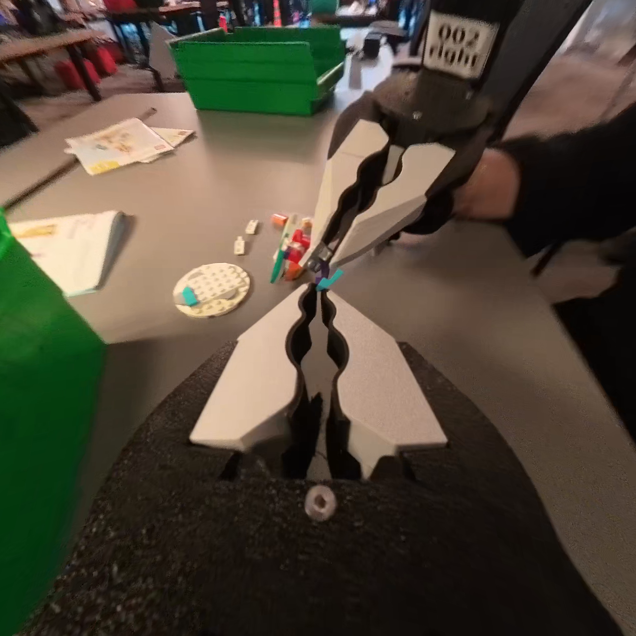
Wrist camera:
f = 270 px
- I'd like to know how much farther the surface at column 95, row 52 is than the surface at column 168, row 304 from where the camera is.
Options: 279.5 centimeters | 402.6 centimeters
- 402.6 centimeters
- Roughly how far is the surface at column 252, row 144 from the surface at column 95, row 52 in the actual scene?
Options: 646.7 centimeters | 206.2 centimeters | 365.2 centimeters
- 646.7 centimeters
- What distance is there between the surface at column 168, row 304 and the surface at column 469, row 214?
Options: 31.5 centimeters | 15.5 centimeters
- 31.5 centimeters
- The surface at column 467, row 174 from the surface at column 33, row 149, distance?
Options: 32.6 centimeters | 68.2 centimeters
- 68.2 centimeters
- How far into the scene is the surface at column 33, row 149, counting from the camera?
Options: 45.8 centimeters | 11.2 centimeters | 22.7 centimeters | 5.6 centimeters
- 45.8 centimeters
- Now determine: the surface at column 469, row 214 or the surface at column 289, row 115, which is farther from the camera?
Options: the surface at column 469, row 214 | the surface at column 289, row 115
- the surface at column 289, row 115
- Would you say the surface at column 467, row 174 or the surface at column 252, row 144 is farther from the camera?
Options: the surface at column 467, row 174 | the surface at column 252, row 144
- the surface at column 252, row 144
